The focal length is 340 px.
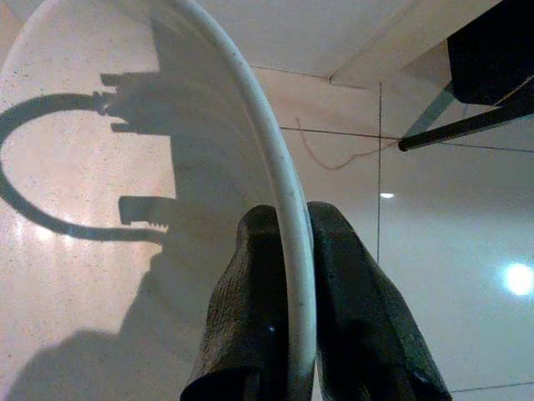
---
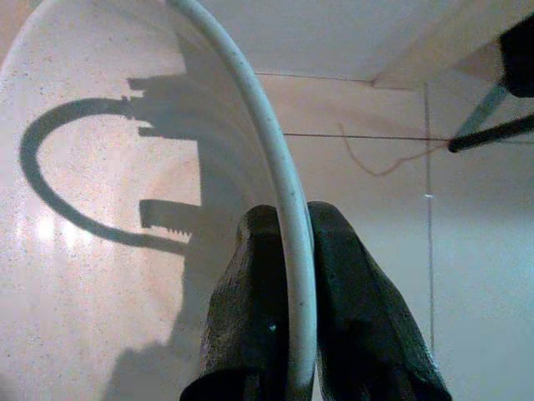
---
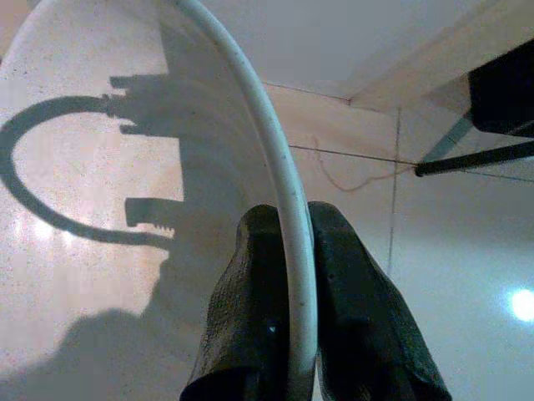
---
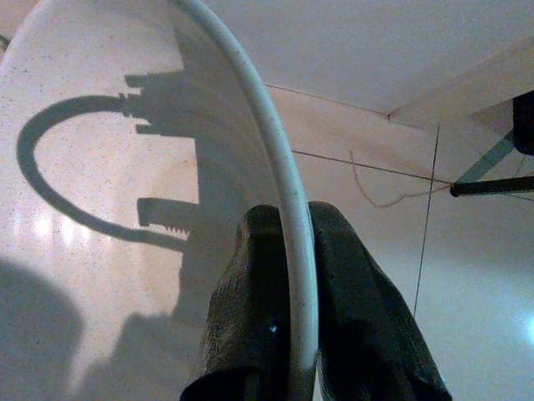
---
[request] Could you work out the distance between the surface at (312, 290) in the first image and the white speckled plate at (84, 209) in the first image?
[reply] Roughly 12 cm in a straight line.
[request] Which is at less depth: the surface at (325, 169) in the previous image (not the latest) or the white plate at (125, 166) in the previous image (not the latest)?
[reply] Pretty sure it's the white plate at (125, 166) in the previous image (not the latest).
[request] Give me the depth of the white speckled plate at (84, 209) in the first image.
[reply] Looks like 14 cm.
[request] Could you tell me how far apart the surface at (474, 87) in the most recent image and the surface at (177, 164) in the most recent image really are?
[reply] Somewhere around 68 cm.
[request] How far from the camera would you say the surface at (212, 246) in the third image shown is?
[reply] Around 13 cm.
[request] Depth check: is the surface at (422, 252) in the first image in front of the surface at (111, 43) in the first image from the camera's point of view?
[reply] no
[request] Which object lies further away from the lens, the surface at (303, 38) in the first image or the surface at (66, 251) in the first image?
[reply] The surface at (303, 38) in the first image is deeper.
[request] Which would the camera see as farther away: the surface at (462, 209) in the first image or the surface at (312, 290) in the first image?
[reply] The farther one is the surface at (462, 209) in the first image.
